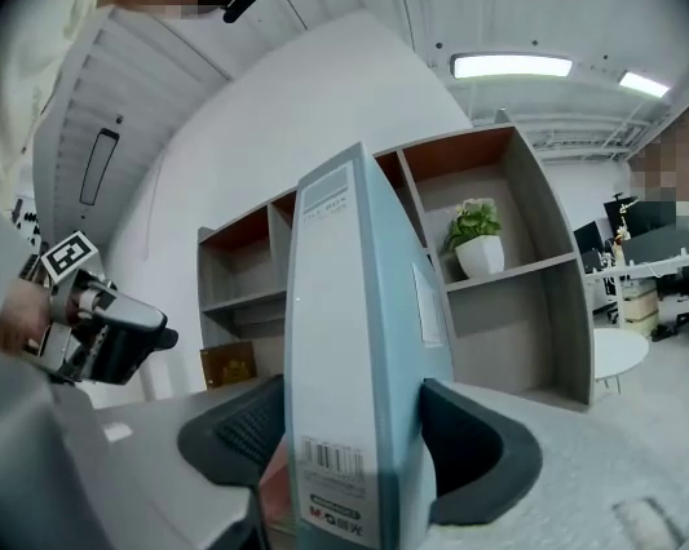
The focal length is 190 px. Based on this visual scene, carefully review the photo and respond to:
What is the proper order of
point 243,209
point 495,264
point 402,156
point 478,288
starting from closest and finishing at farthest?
point 495,264, point 402,156, point 478,288, point 243,209

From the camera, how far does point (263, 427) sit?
0.064 meters

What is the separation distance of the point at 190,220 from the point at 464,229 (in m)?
1.149

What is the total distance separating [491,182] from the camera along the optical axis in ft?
1.240

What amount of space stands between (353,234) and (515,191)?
49.2 cm

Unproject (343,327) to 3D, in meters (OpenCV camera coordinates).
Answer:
(-0.001, 0.020, 0.074)

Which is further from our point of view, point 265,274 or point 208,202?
point 208,202

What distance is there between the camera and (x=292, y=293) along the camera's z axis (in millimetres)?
95

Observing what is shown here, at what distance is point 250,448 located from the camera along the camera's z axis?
53 mm

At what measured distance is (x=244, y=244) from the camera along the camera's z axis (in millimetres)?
619

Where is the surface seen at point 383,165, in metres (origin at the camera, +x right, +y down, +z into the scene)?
(0.080, -0.231, 0.380)

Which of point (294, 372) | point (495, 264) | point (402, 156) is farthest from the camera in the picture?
point (402, 156)

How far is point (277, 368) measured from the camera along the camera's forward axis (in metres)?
0.533

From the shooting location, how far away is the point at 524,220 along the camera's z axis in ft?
1.104

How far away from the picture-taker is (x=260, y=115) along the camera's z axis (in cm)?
75.1

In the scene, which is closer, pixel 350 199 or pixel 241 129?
pixel 350 199

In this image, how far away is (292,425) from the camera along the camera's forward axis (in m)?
0.069

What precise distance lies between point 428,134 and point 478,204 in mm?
311

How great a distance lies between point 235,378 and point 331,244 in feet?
1.933

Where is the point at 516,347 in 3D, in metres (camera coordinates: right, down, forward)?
(0.374, 0.155, 0.321)

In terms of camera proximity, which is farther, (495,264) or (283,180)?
(283,180)

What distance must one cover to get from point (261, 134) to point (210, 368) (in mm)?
893
